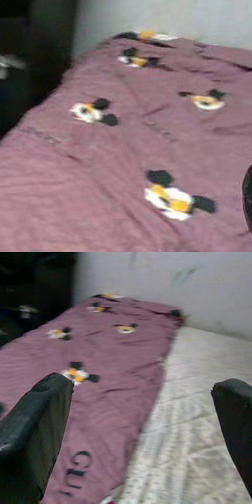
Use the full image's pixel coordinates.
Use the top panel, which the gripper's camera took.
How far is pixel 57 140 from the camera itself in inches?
34.33

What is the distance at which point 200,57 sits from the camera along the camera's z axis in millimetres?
1360

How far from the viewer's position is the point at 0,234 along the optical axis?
596 mm

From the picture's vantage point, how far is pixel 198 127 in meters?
0.999

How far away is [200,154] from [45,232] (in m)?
0.409

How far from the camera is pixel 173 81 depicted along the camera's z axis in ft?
3.998

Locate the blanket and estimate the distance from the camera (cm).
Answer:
(171, 236), 64.9 cm

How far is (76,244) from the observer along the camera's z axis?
602mm

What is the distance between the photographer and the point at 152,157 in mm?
857

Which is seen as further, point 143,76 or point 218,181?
point 143,76

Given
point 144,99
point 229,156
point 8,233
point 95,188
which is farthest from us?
point 144,99

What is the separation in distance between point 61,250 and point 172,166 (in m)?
0.327

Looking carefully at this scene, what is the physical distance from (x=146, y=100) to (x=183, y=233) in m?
0.486

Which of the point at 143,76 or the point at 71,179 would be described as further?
the point at 143,76

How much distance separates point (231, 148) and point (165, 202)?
0.278m

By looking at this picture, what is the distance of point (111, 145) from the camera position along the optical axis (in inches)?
34.37

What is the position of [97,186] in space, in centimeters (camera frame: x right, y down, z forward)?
(-5.2, 10.9, 73.7)

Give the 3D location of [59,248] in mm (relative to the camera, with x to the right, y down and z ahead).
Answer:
(-98, 179, 590)
